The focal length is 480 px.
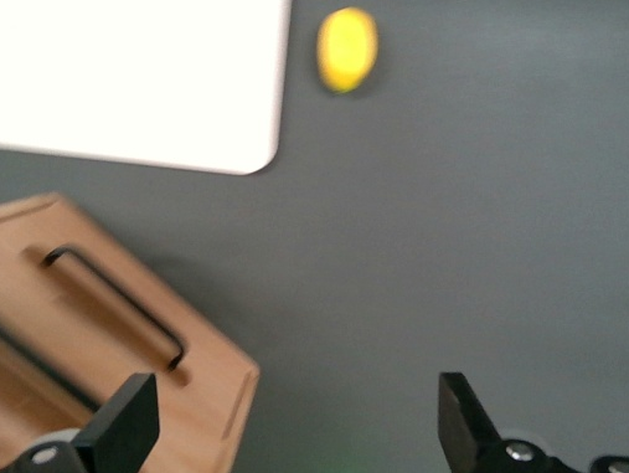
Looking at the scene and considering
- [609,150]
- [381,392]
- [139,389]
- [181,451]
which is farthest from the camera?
[381,392]

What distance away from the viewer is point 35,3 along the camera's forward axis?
530 millimetres

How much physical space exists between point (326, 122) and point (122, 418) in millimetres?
469

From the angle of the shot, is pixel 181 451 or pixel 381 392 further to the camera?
pixel 381 392

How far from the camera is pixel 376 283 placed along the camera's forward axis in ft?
1.972

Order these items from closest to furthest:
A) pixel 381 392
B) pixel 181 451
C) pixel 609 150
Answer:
pixel 181 451, pixel 609 150, pixel 381 392

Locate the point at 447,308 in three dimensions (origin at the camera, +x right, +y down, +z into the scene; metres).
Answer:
(0.168, 0.091, 0.605)

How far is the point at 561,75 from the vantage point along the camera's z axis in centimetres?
52.4

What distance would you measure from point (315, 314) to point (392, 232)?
144 mm

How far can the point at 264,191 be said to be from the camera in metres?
0.577

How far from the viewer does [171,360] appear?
1.639ft

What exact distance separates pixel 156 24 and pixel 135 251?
10.72 inches

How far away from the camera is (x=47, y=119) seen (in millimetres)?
564

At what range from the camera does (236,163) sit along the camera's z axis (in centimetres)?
56.8

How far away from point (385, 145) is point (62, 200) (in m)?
0.398

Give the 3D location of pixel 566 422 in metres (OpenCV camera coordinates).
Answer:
(0.338, 0.250, 0.640)

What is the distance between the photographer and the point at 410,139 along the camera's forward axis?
0.552 metres

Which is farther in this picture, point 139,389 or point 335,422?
point 335,422

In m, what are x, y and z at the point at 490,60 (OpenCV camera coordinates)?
(0.198, -0.198, 0.524)

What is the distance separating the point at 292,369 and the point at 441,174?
316mm

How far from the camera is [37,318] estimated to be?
1.342 feet

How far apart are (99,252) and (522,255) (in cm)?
50.5

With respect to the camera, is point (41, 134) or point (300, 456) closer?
point (41, 134)
